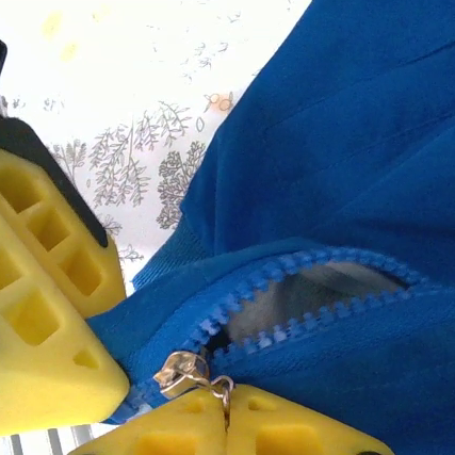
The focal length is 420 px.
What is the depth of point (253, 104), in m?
0.15
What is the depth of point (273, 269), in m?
0.09
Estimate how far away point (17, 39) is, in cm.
34.9
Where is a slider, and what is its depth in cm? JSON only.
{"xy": [188, 372], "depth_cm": 8.8}
